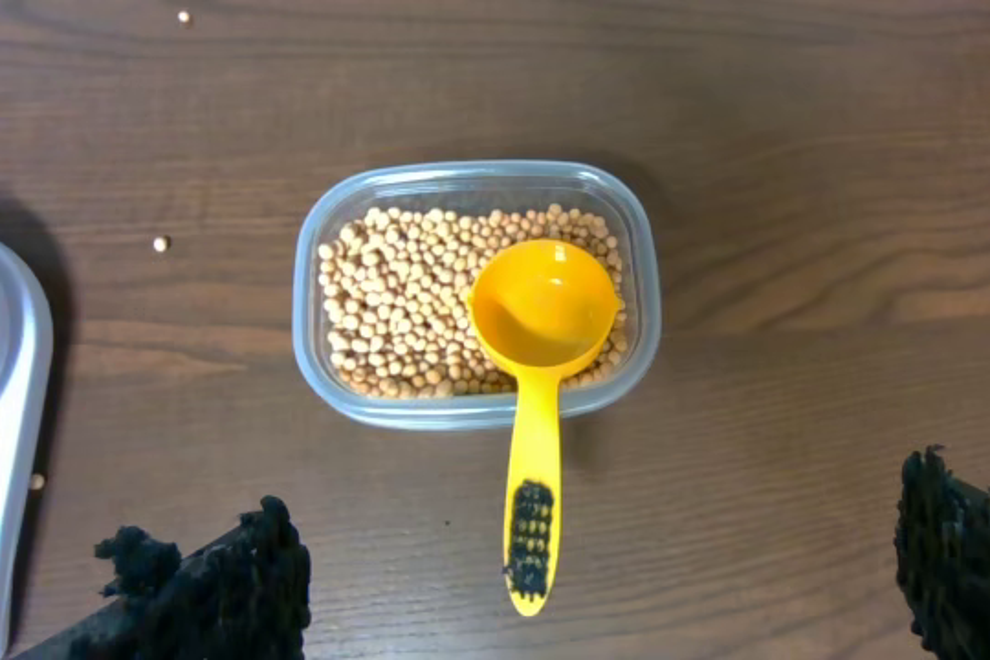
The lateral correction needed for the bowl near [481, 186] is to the left.
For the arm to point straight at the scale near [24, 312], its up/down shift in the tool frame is 5 centimetres down.
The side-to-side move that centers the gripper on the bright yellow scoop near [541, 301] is 2 centimetres to the left.
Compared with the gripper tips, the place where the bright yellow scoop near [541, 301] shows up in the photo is higher.
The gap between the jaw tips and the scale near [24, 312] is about 35 centimetres.
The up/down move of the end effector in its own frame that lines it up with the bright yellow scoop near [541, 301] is 3 centimetres down.
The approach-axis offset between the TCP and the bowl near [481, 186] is 21 centimetres.
